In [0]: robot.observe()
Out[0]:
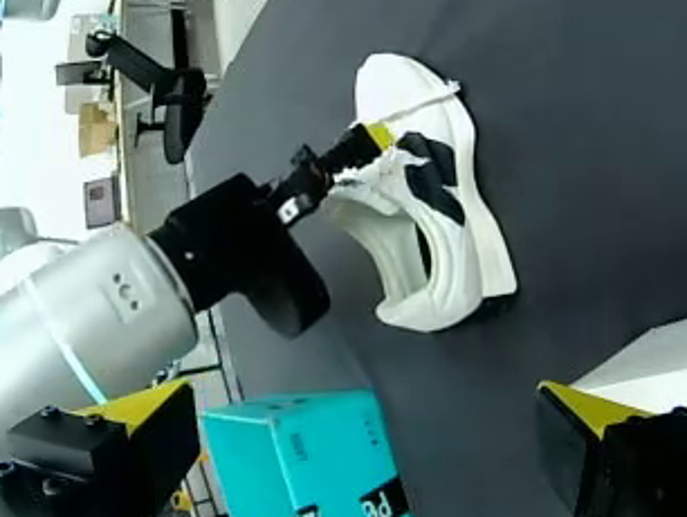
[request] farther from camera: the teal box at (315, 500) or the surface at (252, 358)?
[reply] surface at (252, 358)
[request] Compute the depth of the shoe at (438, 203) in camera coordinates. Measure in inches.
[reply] 15.8
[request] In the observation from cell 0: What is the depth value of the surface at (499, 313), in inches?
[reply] 17.0
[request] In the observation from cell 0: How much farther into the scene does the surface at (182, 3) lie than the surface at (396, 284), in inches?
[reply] 132.4
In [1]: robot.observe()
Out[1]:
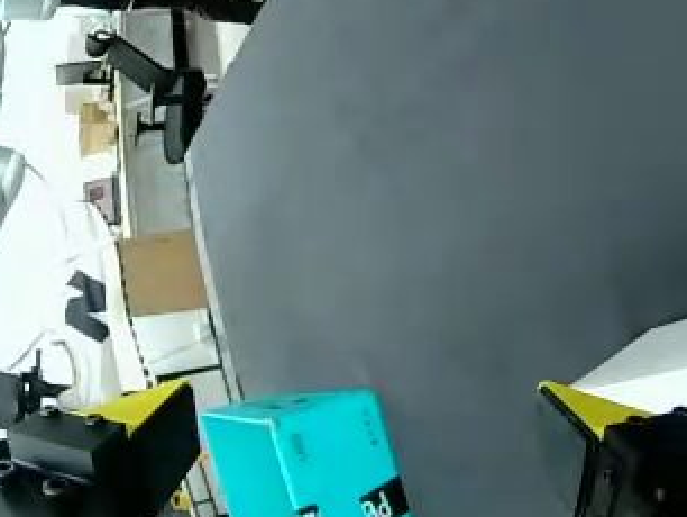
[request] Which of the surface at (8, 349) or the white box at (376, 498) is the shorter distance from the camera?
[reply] white box at (376, 498)
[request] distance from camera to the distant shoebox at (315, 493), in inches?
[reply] 21.3
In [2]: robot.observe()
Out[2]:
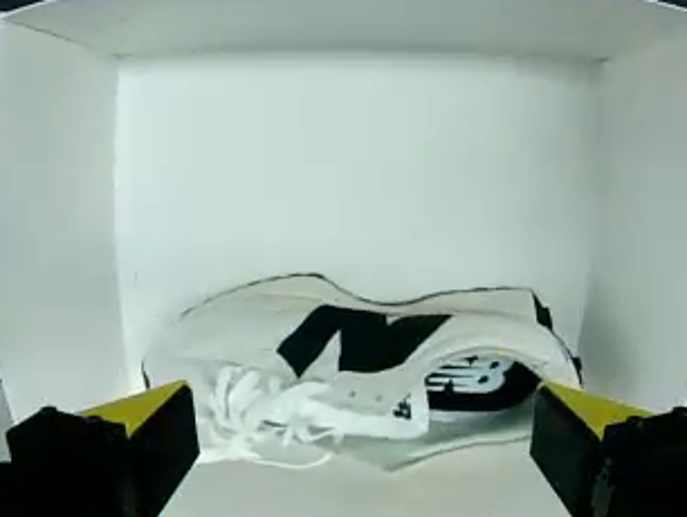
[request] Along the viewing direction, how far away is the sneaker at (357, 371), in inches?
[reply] 10.3
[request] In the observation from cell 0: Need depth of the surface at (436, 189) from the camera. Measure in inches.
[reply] 16.0
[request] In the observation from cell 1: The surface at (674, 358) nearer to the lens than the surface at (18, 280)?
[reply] Yes.
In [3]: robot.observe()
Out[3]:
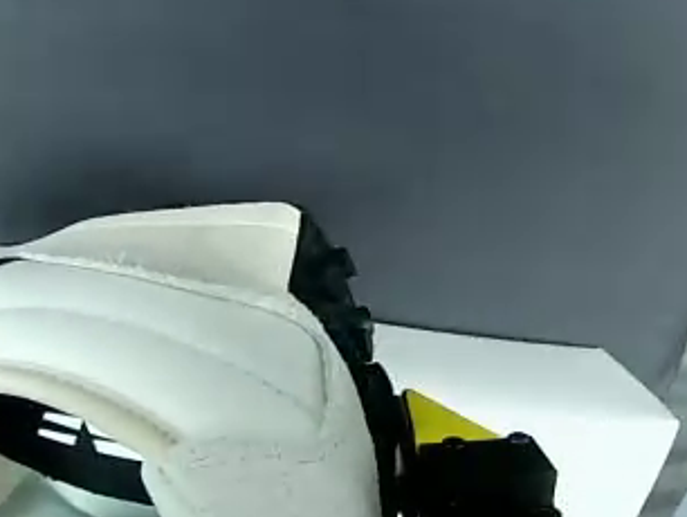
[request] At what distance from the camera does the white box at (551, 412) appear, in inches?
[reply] 10.8
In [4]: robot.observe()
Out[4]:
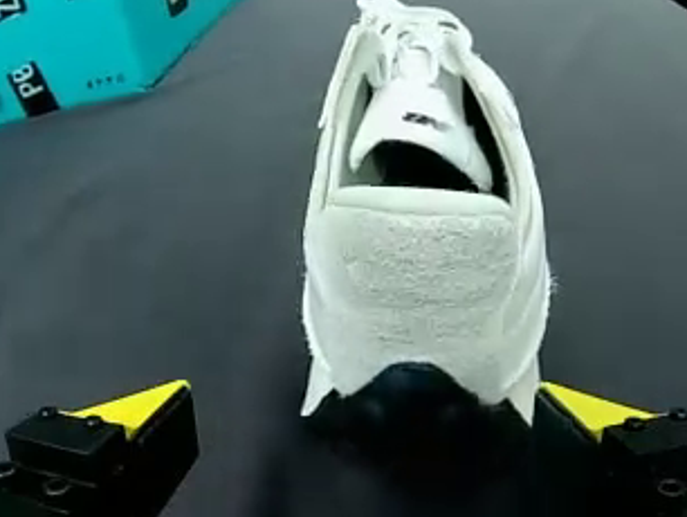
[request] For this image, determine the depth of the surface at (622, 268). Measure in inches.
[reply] 8.3
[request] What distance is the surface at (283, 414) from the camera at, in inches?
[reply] 7.5
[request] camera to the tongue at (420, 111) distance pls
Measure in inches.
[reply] 7.4
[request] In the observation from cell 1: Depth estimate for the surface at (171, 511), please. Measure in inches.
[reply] 99.1
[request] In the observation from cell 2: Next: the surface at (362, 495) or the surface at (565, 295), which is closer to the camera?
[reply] surface at (362, 495)
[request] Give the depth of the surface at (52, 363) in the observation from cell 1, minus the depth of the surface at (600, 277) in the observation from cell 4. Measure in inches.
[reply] 11.3
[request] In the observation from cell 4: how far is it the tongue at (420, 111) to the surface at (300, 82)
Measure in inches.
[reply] 9.6
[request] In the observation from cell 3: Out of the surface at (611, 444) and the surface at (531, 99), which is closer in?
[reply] surface at (611, 444)
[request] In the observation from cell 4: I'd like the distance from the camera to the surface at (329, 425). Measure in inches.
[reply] 7.2
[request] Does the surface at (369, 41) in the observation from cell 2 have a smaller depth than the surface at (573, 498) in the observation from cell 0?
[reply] No.
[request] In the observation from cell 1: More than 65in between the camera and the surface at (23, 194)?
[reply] Yes.
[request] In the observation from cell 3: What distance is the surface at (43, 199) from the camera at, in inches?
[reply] 15.4
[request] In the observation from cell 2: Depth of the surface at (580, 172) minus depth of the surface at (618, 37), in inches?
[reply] 3.5
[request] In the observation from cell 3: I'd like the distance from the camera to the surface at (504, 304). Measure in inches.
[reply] 15.6
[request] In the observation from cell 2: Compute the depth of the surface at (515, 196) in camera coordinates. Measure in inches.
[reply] 12.4
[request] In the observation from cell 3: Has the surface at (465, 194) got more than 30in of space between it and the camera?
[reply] No.
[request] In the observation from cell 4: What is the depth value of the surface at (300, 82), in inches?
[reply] 15.8
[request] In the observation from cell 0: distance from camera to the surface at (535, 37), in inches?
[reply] 13.8
